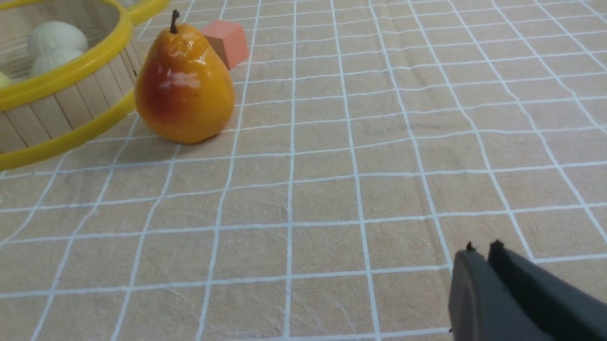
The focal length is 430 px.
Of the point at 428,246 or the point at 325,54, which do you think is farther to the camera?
the point at 325,54

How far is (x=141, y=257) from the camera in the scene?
0.932 ft

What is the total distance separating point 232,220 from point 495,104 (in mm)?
237

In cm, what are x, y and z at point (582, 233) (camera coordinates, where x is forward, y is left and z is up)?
(26.2, -16.3, -3.3)

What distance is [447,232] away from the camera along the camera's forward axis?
0.898 ft

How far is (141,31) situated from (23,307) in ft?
1.30

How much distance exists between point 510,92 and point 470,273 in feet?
1.06

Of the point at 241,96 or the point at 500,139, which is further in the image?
the point at 241,96

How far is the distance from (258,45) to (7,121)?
0.851 feet

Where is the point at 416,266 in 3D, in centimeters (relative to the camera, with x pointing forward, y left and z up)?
(25.8, -6.2, -5.3)

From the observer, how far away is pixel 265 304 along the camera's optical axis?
250mm

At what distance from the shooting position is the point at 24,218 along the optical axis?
321 millimetres

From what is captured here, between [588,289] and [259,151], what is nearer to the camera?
[588,289]

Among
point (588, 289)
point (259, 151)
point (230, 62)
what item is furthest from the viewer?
point (230, 62)

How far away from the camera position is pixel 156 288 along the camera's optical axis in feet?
0.87

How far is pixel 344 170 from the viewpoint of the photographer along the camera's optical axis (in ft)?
1.07

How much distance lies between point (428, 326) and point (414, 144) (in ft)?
0.50

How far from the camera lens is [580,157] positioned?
0.31 metres

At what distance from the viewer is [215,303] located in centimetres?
25.3

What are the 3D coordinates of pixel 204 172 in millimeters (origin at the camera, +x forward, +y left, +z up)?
(341, 86, 5)

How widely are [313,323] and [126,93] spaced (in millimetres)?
294

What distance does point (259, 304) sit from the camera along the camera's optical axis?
0.25 m

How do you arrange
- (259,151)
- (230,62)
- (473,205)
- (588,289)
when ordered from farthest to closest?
(230,62)
(259,151)
(473,205)
(588,289)
